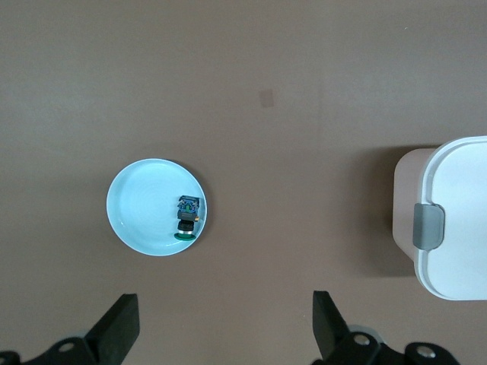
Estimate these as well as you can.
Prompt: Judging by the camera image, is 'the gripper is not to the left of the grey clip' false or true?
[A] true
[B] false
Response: [B]

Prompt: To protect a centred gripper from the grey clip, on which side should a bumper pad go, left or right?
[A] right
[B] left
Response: [A]

